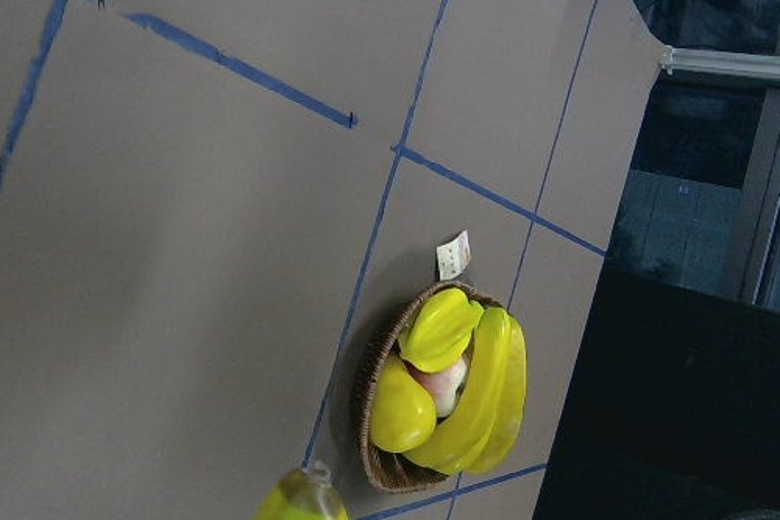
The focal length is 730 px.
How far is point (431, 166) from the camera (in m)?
0.768
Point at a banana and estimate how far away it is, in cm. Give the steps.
Pixel: (460, 438)
Endpoints: (435, 467), (509, 336)
Size in pixels = sqrt((509 - 435)**2 + (467 - 336)**2) = 150 px
Physical size ~ 15.8 cm
Distance from the camera = focal length * physical size / size in pixels = 730 * 15.8 / 150 = 76.9 cm
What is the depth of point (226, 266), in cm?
55.1
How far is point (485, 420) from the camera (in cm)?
74.7
